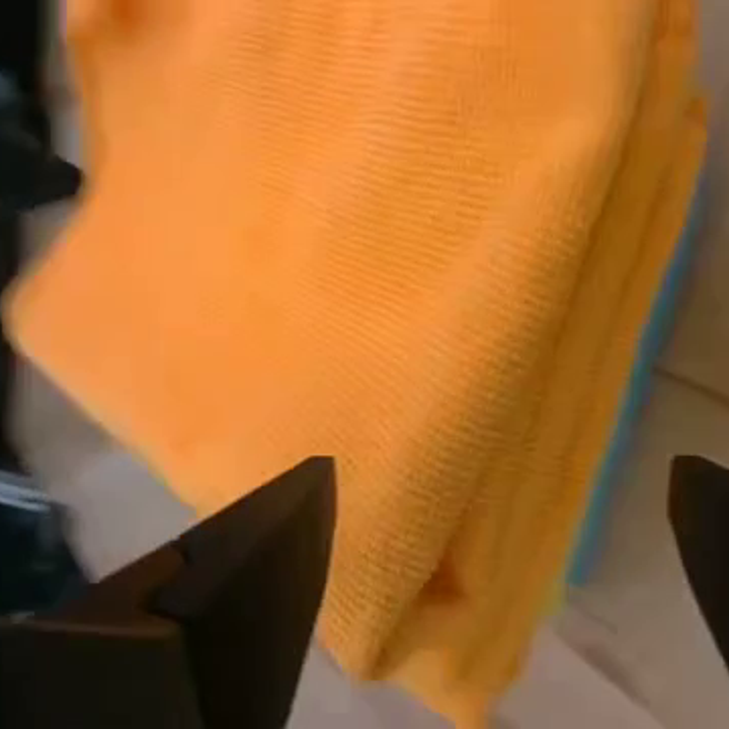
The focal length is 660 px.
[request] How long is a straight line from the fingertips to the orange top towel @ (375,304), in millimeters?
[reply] ~54 millimeters
